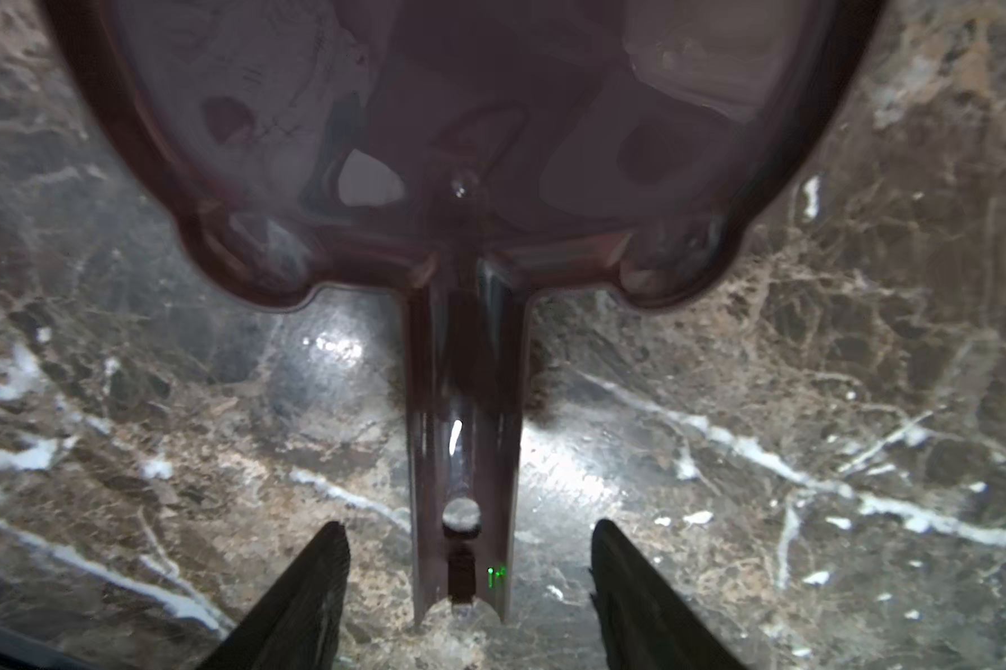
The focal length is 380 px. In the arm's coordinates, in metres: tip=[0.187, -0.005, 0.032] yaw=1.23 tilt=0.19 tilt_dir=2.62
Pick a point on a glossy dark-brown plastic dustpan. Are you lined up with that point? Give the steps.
Glossy dark-brown plastic dustpan: at (467, 155)
Going straight down, the gripper lands at: (459, 473)
Error right in the image ~ 0.003 m
Error up in the image ~ 0.087 m
Image right, in the arm's axes = (cos(yaw), sin(yaw)) = (cos(1.23), sin(1.23)) = (0.334, 0.942)
Image up, in the arm's axes = (-sin(yaw), cos(yaw)) = (-0.942, 0.334)
Move = error right * image right + error up * image up = 0.003 * (0.334, 0.942) + 0.087 * (-0.942, 0.334) = (-0.081, 0.032) m
Target = tip + move = (0.187, -0.005) + (-0.081, 0.032) = (0.106, 0.027) m
Distance to move = sqrt((-0.081)**2 + 0.032**2) = 0.087 m
Lined up (within 0.02 m)? 0.087 >= 0.02, so no
